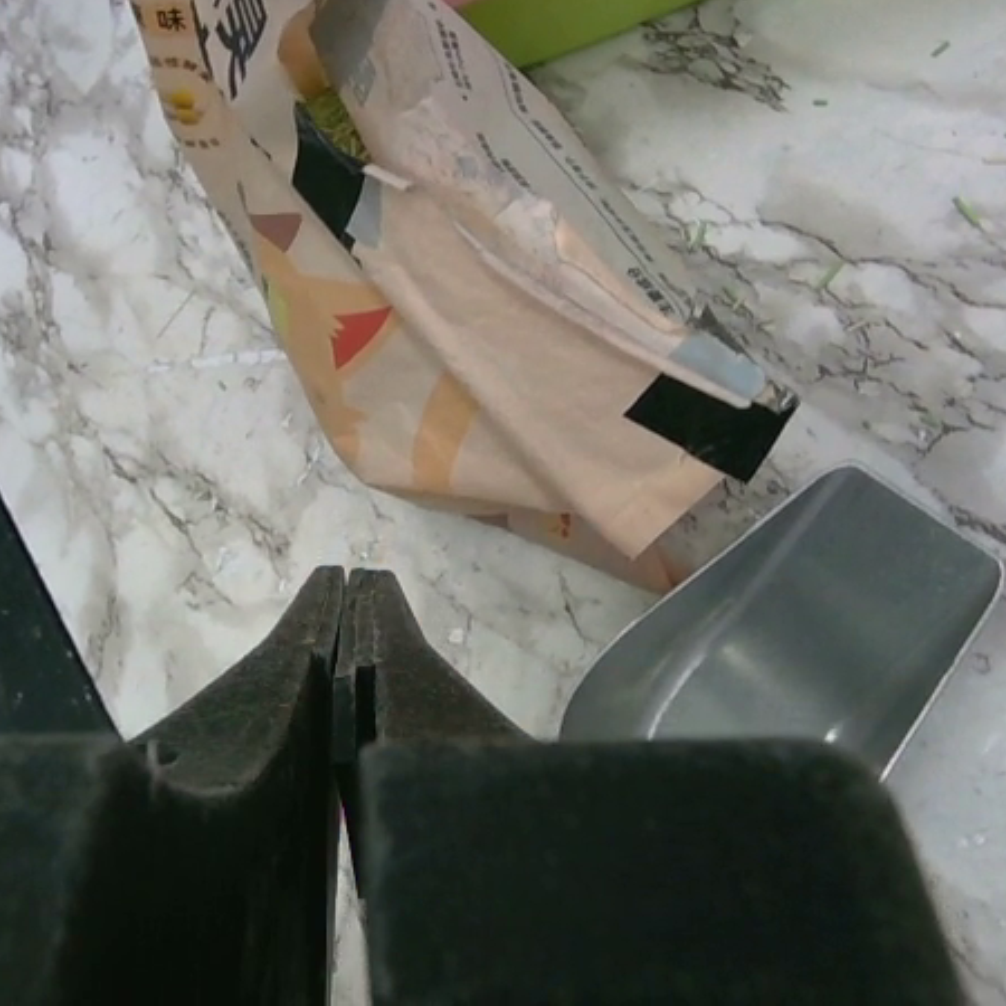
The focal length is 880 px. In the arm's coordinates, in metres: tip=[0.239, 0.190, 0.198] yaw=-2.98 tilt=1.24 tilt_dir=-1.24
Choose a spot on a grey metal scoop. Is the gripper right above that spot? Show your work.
Grey metal scoop: at (826, 627)
Going straight down, the gripper lands at: (596, 674)
Offset right in the image ≈ 0.074 m
Offset up in the image ≈ 0.009 m
Image right, in the arm's axes = (cos(yaw), sin(yaw)) = (cos(-2.98), sin(-2.98)) = (-0.987, -0.161)
Image up, in the arm's axes = (-sin(yaw), cos(yaw)) = (0.161, -0.987)
Move = offset right · image right + offset up · image up = 0.074 · (-0.987, -0.161) + 0.009 · (0.161, -0.987) = (-0.072, -0.021) m
Target = tip + move = (0.239, 0.190) + (-0.072, -0.021) = (0.167, 0.169) m
Length of the move = √((-0.072)² + (-0.021)²) = 0.075 m
Lined up (within 0.02 m)? 0.075 ≥ 0.02, so no
